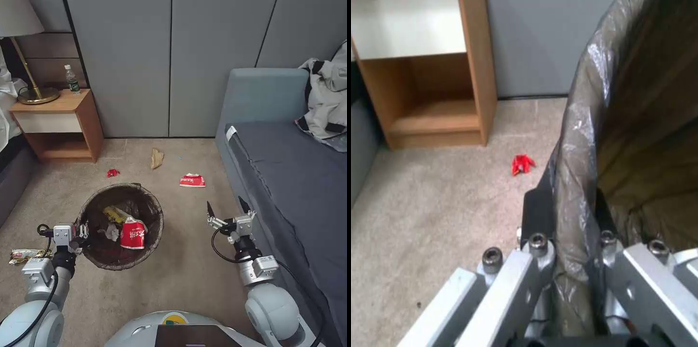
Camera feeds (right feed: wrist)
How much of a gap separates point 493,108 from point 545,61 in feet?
0.968

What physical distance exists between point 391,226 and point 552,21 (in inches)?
34.38

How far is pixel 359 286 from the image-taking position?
617mm

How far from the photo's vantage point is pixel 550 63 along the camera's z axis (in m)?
1.138

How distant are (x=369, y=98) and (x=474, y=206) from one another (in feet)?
1.854

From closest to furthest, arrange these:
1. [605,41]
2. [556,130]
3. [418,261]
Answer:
[605,41] < [418,261] < [556,130]

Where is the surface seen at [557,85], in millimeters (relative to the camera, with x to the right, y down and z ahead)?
(168, -331, 1185)

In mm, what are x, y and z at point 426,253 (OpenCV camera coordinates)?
(-268, 163, 669)

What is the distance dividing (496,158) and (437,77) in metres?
0.521

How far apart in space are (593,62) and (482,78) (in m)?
0.867

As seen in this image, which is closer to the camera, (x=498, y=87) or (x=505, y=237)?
(x=505, y=237)

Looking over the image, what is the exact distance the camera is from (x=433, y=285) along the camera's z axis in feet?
1.980

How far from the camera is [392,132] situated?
98.4 centimetres

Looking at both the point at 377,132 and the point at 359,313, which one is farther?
the point at 377,132

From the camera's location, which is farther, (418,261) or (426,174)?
(426,174)

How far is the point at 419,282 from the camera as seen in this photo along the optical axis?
0.612 m

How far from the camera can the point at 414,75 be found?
1175mm

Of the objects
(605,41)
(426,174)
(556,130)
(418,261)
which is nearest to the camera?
(605,41)

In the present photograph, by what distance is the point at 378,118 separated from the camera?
0.940 m

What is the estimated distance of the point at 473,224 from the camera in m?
0.722

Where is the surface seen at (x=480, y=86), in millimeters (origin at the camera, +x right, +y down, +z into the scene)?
(-164, -246, 908)

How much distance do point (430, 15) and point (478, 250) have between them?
558 mm

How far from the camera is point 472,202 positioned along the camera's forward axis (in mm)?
781
